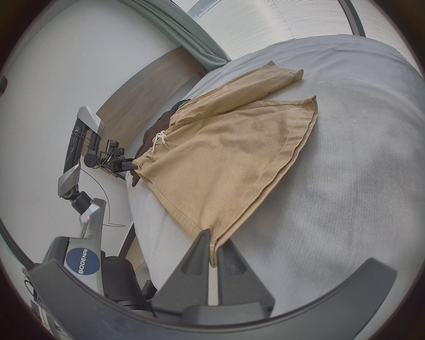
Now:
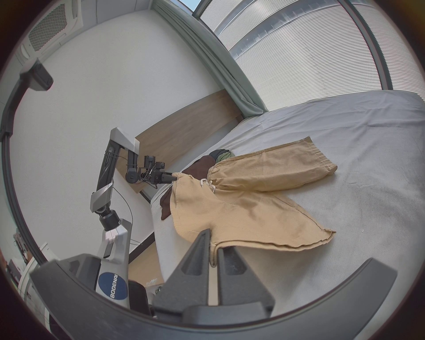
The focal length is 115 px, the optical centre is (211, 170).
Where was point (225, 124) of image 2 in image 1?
[187, 81]
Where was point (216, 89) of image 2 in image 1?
[172, 48]
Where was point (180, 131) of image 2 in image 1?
[139, 97]
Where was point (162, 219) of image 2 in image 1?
[133, 186]
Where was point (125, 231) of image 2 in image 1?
[97, 208]
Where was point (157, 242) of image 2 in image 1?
[131, 209]
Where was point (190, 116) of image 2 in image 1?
[147, 79]
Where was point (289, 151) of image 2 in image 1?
[250, 76]
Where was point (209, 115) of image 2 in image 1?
[167, 74]
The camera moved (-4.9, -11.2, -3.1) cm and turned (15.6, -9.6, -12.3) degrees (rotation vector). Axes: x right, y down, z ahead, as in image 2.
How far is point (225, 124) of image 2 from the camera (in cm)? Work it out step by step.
In image 1: (187, 81)
Lens distortion: too large to triangulate
Depth ≈ 128.3 cm
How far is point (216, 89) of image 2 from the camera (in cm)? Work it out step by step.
In image 1: (172, 48)
Lens distortion: too large to triangulate
Depth ≈ 124.3 cm
